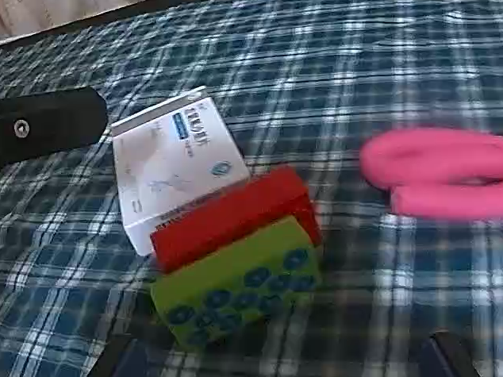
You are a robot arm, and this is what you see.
Give me the longest visible dimension of the green dotted brick at (259, 275).
Answer:
6.1 cm
